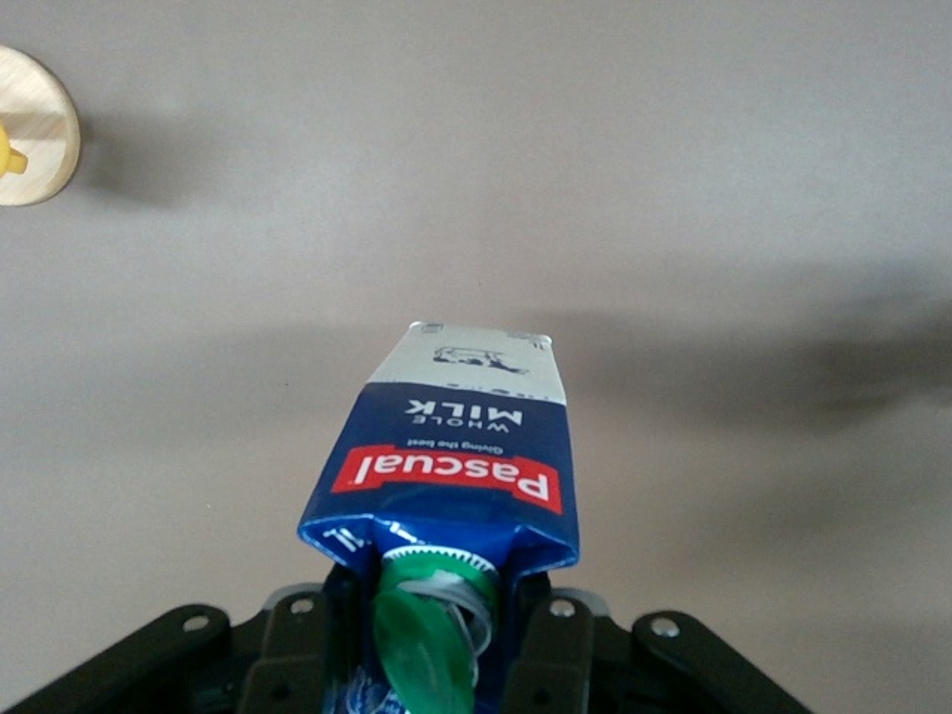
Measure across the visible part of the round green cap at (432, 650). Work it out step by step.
Physical size: about 2.0 cm
Edge pixels: (378, 655), (467, 648)
Size in pixels = sqrt((467 - 378)^2 + (655 - 648)^2) = 89 px
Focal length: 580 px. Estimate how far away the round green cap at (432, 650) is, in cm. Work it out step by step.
Depth = focal length * physical size / size in pixels = 580 * 2.0 / 89 = 13.0 cm
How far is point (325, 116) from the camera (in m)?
0.497
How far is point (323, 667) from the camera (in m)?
0.091
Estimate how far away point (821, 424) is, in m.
0.556
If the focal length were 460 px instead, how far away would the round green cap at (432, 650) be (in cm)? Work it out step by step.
Depth = focal length * physical size / size in pixels = 460 * 2.0 / 89 = 10.3 cm
